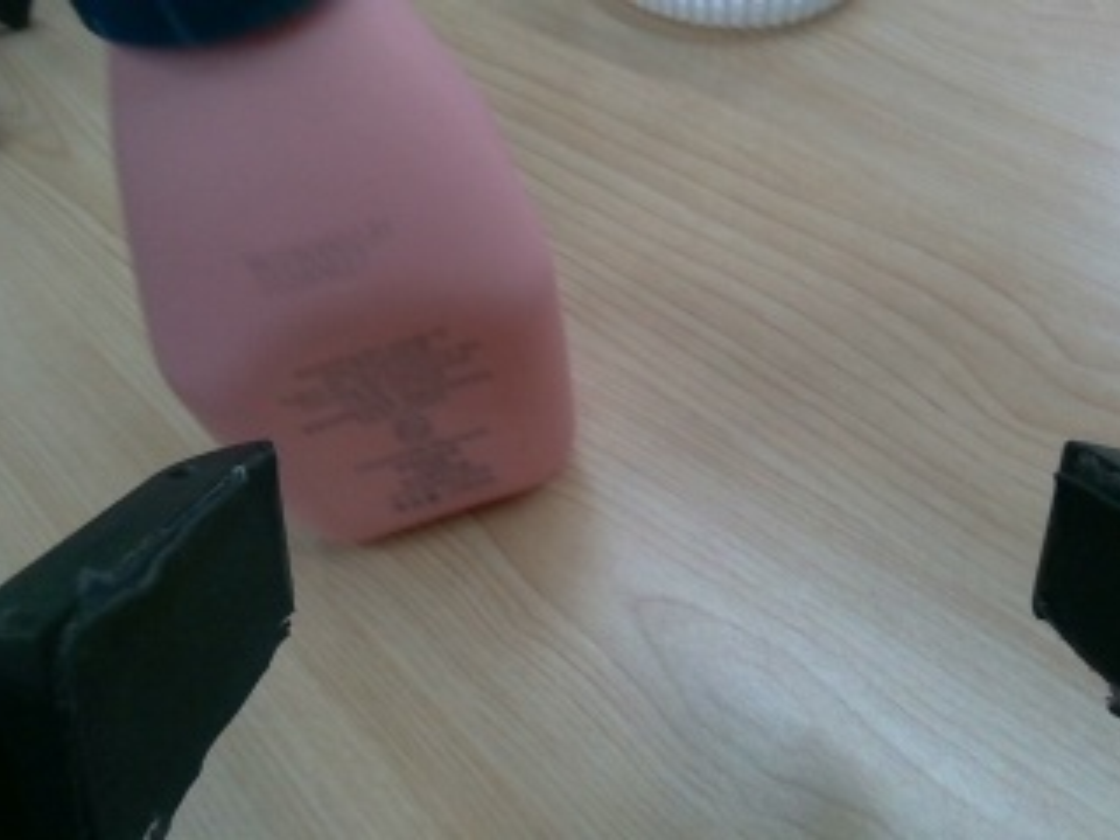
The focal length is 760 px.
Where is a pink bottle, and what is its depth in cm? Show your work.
Pixel: (344, 267)
Opposite edges: (142, 288), (529, 204)
Span in pixels = √((529 − 142)² + (288 − 204)²) = 396 px
Actual span ≈ 6.0 cm
Distance = focal length × actual span ÷ span in pixels = 760 × 6.0 ÷ 396 = 11.5 cm
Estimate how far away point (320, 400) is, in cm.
12.9
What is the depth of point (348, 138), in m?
0.104
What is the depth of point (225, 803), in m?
0.149
